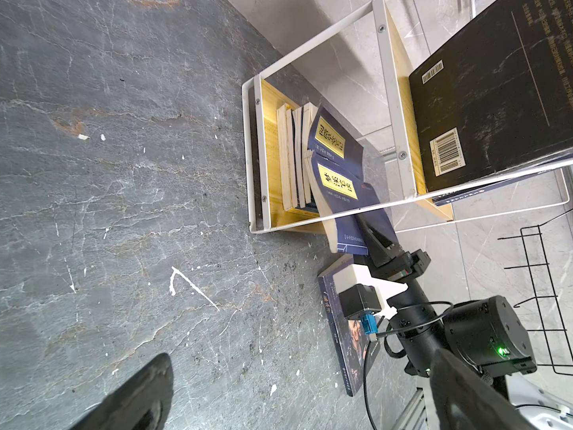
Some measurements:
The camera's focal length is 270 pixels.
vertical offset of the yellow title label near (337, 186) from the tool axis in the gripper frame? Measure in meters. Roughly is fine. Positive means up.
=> -0.04
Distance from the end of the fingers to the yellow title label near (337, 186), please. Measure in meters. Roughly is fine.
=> 0.29
